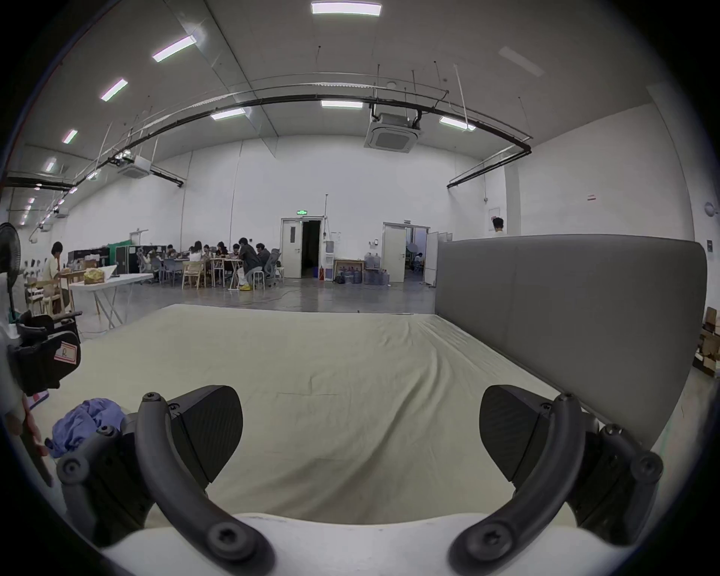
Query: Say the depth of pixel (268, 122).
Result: 17.0 feet.
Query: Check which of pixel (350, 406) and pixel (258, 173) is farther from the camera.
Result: Pixel (258, 173).
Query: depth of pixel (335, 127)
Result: 19.7 feet.
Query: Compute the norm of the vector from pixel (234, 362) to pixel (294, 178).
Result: 24.9 feet.
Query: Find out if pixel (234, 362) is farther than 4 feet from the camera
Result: No.
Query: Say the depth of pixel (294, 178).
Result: 22.0 feet.
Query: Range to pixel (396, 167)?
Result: 23.0 feet.
